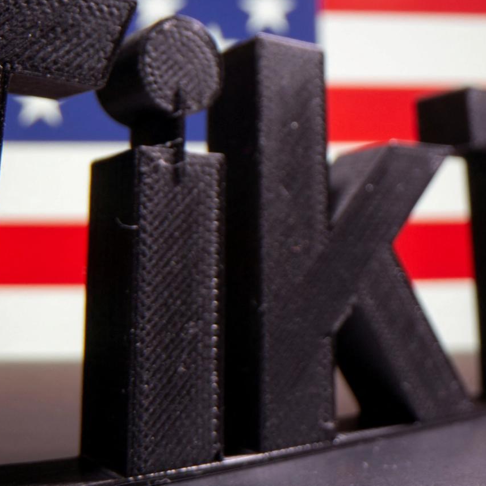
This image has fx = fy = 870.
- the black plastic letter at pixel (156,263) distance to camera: 0.085m.
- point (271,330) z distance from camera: 0.092m.
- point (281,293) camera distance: 0.094m.
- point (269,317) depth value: 0.092m.
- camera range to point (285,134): 0.098m.
